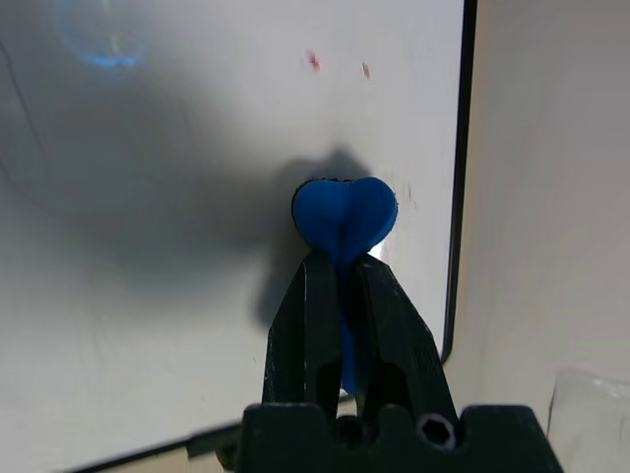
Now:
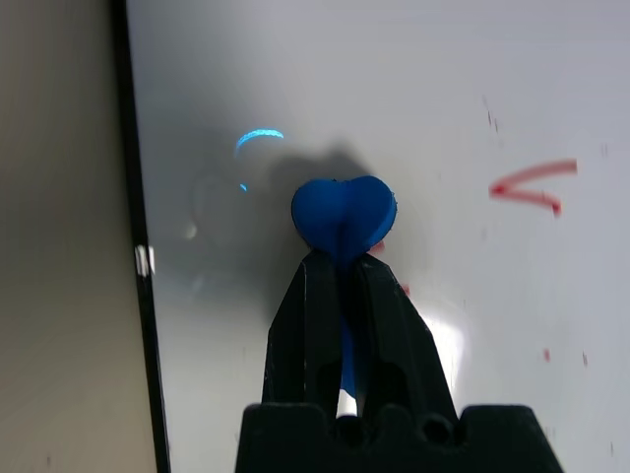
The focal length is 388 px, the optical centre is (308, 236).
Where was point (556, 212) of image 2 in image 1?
out of view
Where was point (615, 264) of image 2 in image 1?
out of view
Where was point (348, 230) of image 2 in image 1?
moved
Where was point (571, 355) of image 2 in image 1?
[348, 66]
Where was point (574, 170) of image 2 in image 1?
out of view
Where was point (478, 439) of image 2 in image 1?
on the gripper
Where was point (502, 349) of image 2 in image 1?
[247, 57]
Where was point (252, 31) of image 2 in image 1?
out of view
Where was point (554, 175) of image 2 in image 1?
out of view
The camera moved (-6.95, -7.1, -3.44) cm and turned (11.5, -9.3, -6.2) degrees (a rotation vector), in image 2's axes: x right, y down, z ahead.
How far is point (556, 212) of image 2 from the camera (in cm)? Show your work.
Match in image 1: out of view, so can't triangulate
Depth by eye ≈ 14.3 cm
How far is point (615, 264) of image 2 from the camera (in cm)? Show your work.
Match in image 1: out of view, so can't triangulate
Depth by eye ≈ 14.7 cm
